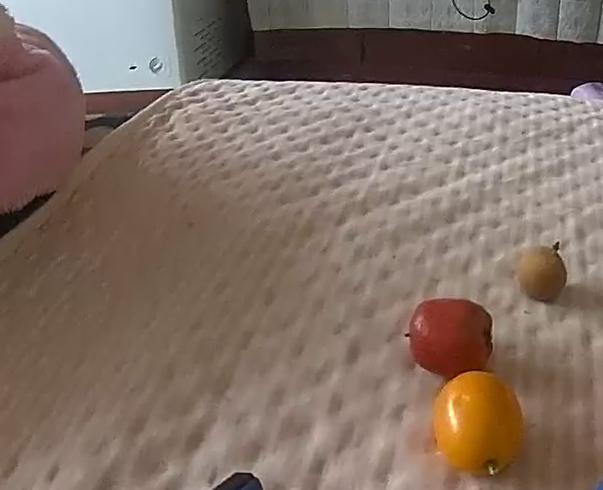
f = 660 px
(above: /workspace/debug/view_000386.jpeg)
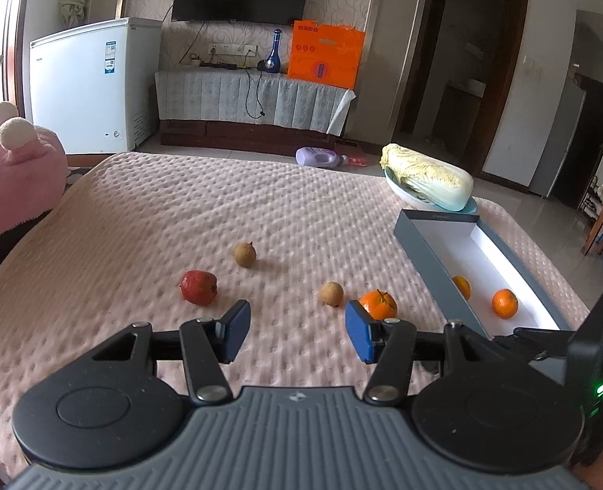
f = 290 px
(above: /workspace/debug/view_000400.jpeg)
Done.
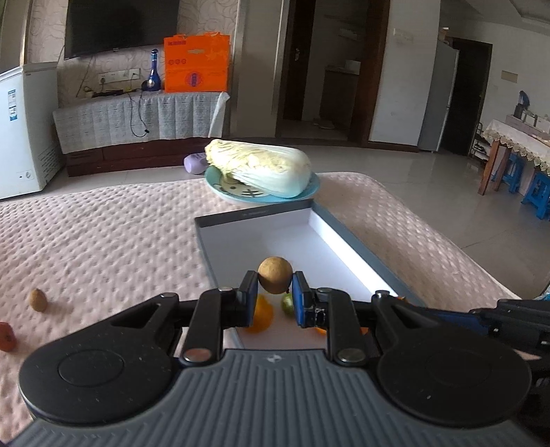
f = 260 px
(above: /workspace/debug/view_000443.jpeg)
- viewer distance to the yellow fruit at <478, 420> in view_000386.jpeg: 21.2 cm
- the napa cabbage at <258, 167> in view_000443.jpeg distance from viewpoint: 42.1 cm
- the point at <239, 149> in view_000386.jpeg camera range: 47.5 cm
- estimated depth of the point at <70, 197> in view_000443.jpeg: 39.6 cm
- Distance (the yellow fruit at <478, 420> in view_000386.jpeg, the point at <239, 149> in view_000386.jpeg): 31.1 cm
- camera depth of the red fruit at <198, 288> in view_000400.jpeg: 25.1 cm
